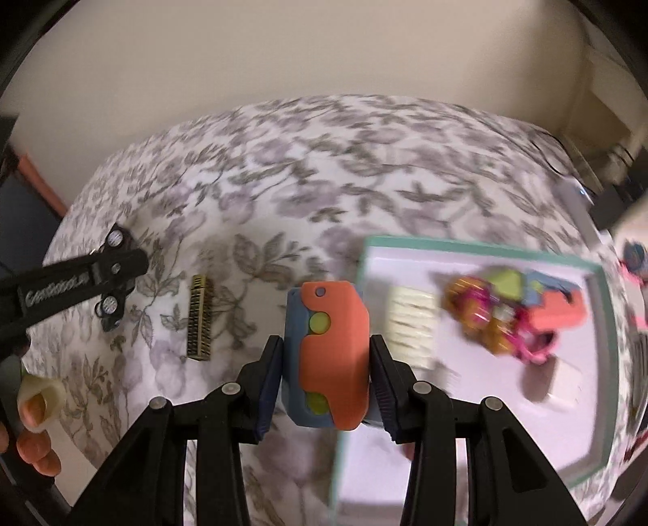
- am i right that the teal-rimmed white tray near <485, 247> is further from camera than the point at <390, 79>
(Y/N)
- N
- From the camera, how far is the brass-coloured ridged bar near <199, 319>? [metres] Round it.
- It's 0.20 metres away.
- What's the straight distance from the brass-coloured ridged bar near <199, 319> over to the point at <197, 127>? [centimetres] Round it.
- Roughly 45 centimetres in a straight line.
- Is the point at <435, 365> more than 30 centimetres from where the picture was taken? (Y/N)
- N
